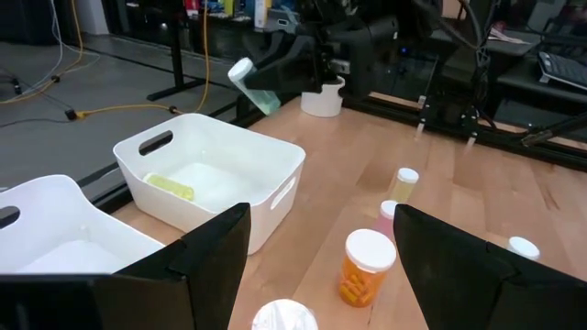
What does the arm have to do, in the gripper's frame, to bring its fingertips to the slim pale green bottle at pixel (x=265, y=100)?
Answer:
left: 4.5cm / up: 1.4cm / forward: 24.0cm
